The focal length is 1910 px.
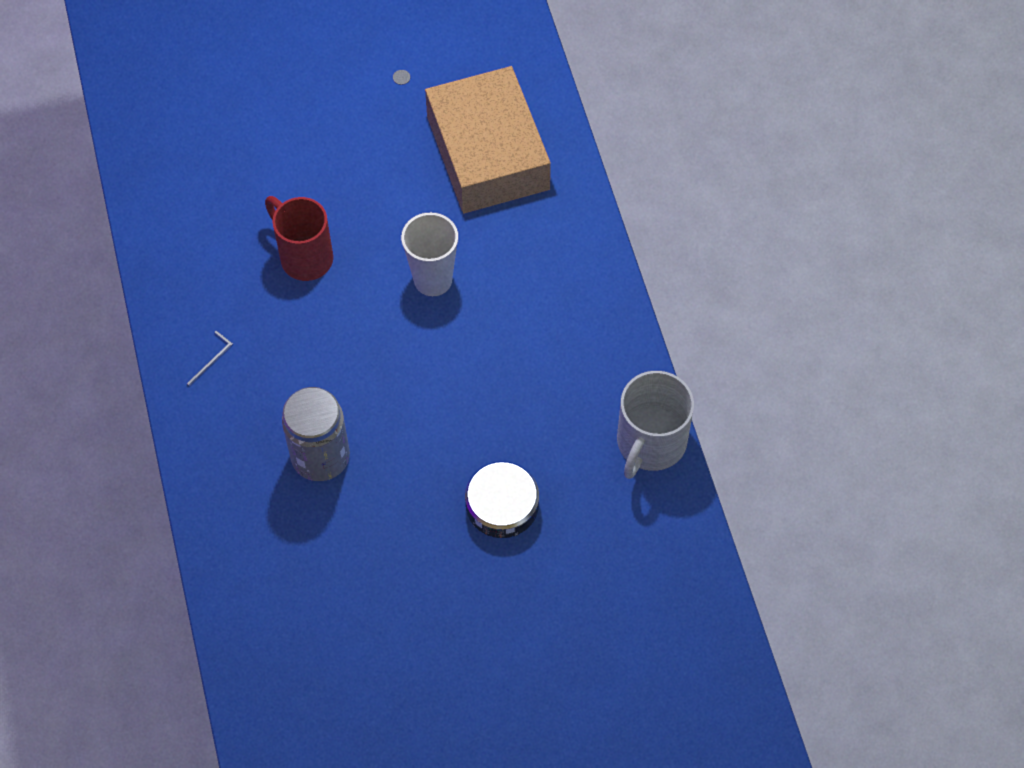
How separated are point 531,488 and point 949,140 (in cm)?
139.3

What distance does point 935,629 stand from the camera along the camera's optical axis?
2851 millimetres

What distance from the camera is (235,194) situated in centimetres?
241.0

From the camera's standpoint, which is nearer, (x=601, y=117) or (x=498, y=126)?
(x=498, y=126)

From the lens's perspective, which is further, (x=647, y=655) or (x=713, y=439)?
(x=713, y=439)

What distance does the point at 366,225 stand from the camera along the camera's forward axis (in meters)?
2.39

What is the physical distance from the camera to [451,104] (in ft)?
7.87

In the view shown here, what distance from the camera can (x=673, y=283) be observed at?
3.12m

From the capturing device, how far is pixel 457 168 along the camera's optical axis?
7.721 feet

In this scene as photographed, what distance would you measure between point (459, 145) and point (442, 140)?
3.0 centimetres

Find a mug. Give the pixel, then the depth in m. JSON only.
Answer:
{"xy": [301, 237], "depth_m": 2.376}

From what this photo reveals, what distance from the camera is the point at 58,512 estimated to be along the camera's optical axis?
2940mm

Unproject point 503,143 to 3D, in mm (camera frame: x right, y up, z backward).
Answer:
(-11, 299, -2370)

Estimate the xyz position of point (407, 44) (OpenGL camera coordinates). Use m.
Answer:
(-0.138, 0.448, -2.516)

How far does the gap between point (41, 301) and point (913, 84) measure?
152.5 centimetres

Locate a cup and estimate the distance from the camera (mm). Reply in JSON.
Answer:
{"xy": [431, 252], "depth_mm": 2339}

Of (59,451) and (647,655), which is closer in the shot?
(647,655)

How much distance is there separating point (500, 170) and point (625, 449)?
39.2 centimetres

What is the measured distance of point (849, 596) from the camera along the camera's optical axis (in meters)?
2.88
